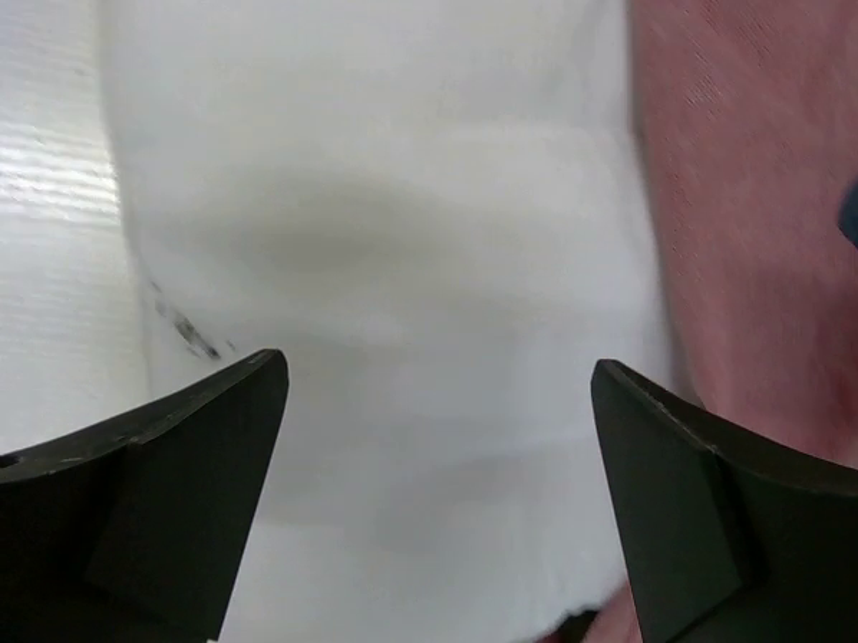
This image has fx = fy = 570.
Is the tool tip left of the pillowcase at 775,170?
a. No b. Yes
b.
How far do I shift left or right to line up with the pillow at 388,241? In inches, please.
left 0.7in
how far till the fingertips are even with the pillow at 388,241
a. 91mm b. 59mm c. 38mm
b.
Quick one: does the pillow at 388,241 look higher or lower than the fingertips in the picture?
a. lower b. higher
b.
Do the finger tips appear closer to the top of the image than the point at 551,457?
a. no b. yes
b.
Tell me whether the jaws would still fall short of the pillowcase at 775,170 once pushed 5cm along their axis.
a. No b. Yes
b.
